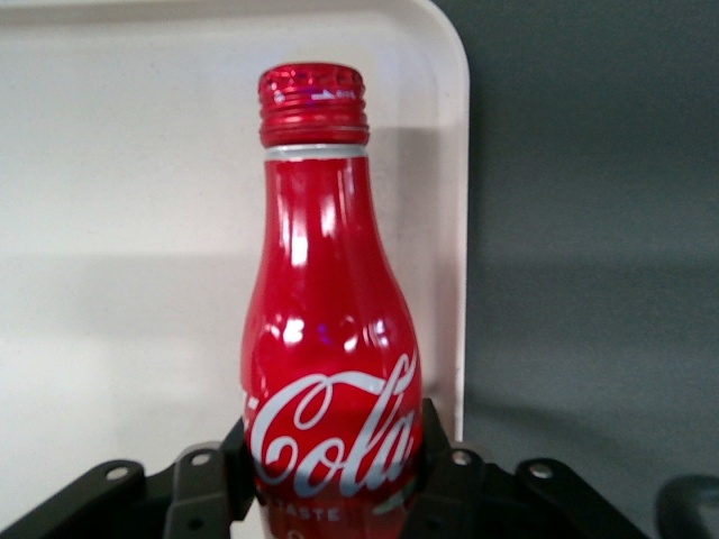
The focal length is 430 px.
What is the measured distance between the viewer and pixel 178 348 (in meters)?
0.17

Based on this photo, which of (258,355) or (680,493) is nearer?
(258,355)

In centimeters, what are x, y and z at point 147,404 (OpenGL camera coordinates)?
(-8.9, -5.6, -17.7)

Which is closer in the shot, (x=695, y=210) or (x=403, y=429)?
(x=403, y=429)

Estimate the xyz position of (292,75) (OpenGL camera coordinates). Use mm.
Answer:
(-16, 44, -98)

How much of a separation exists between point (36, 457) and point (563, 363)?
0.22m

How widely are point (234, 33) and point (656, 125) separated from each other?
15.7 cm

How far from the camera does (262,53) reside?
161mm

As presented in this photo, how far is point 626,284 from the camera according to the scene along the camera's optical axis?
0.16 m

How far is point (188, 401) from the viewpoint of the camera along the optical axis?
175 mm

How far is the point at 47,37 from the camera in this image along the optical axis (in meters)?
0.17

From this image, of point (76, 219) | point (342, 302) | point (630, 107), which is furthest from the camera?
point (76, 219)

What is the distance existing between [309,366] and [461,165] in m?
0.10

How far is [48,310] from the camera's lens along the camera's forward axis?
0.18 metres

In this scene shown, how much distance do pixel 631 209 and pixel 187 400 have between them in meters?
0.19

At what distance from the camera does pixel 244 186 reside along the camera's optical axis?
0.546ft

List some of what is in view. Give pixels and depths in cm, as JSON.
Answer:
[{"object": "tray", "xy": [124, 225], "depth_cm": 17.2}, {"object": "coke bottle", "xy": [333, 303], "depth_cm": 10.0}]

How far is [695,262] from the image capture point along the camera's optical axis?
15.4 centimetres
